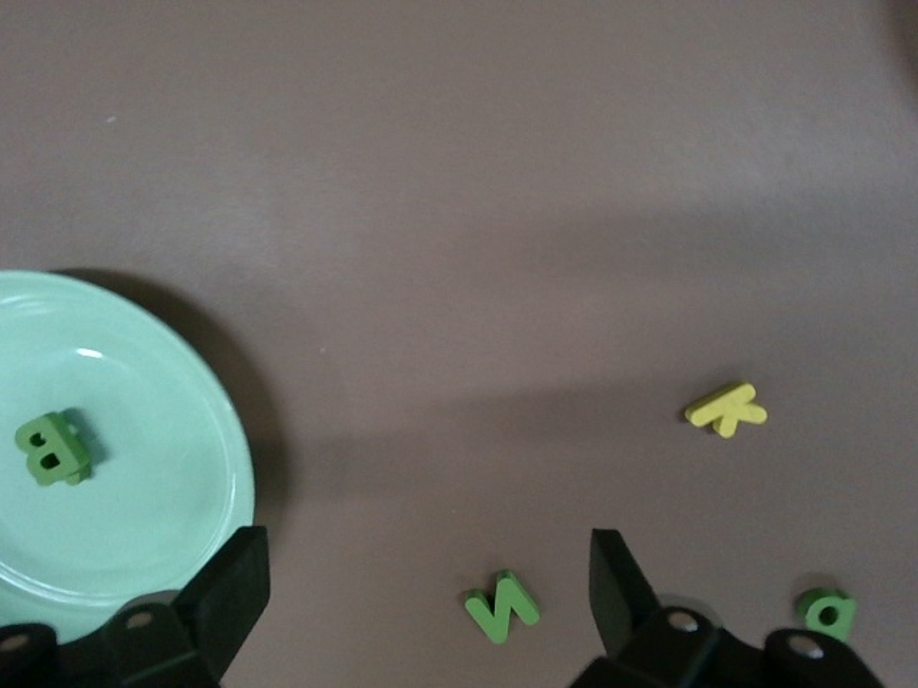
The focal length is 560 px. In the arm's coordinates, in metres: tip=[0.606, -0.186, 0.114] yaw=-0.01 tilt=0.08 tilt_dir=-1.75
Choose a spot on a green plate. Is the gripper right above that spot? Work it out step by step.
Green plate: pixel (119, 536)
Where the gripper would land: (446, 434)
Offset right in the picture ≈ -0.174 m
Offset up in the picture ≈ -0.055 m
Picture right, in the arm's axes = (cos(yaw), sin(yaw)) = (cos(-0.01), sin(-0.01)) = (1.000, -0.010)
Picture up, in the arm's axes = (-sin(yaw), cos(yaw)) = (0.010, 1.000)
Move = offset right * picture right + offset up * picture up = -0.174 * (1.000, -0.010) + (-0.055) * (0.010, 1.000) = (-0.175, -0.053) m
Target = tip + move = (0.606, -0.186) + (-0.175, -0.053) = (0.431, -0.239) m
Distance to move = sqrt((-0.175)^2 + (-0.053)^2) = 0.183 m
Lined up (within 0.02 m)? 0.183 >= 0.02, so no
